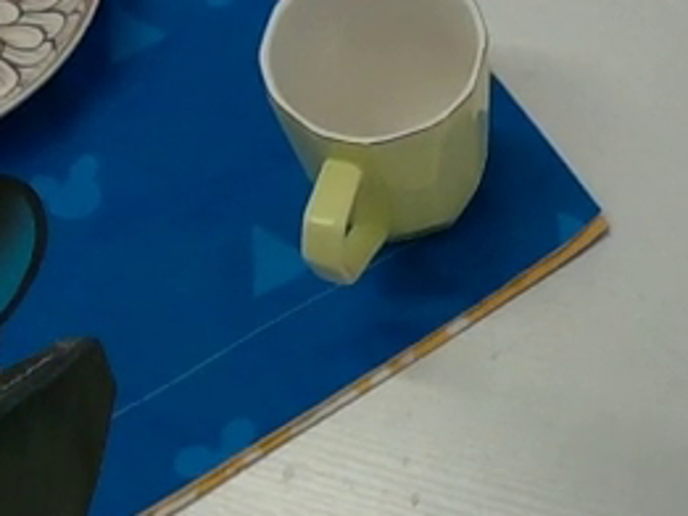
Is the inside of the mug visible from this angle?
Yes, it is.
Give the depth of the point at column 628, row 319 relative to the camera. In centimetres, please.
Estimated at 42.9 centimetres.
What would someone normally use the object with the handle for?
Drinking beverages
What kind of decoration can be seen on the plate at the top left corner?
It has a pattern of petal-like shapes with dark outlines.
Tell me whether the pale yellow cup near column 378, row 85 is closer to the camera than the point at column 98, row 46. (yes/no)
Yes
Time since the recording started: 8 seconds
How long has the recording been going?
The recording has been going for 8 seconds.
Where along the depth axis is the point at column 470, row 275, counting from the camera? In centimetres, please.
Somewhere near 44.6 centimetres.
